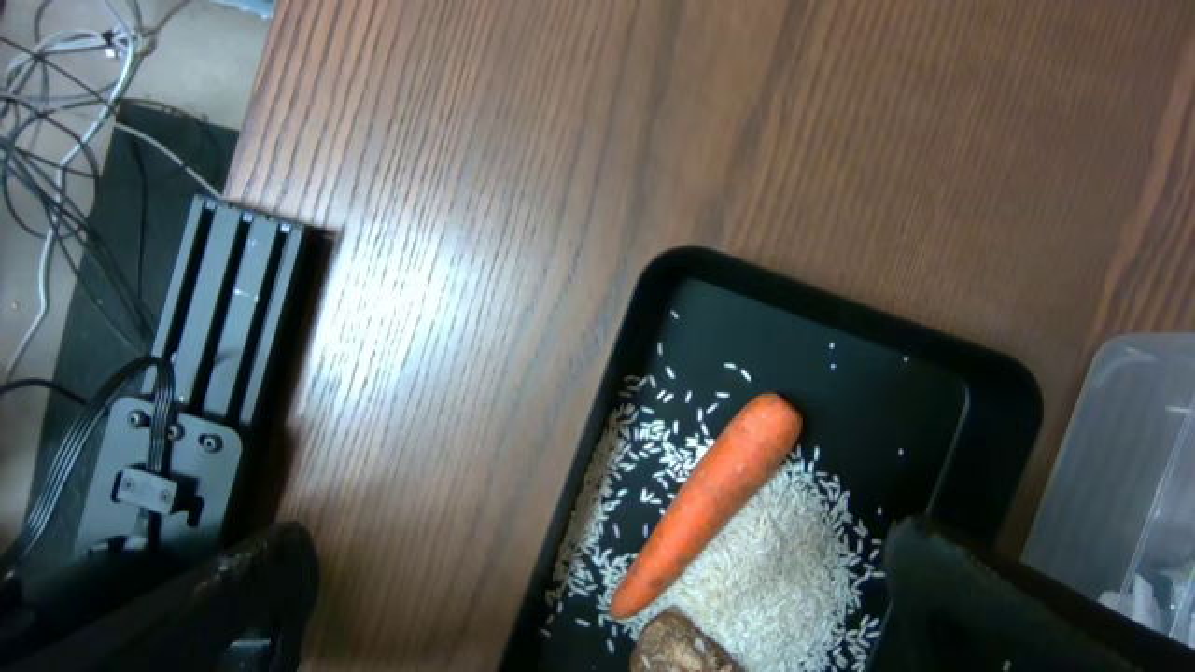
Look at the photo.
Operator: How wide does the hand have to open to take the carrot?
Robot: roughly 1.0 in
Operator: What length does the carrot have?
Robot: roughly 5.2 in
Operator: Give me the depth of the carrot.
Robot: roughly 11.0 in
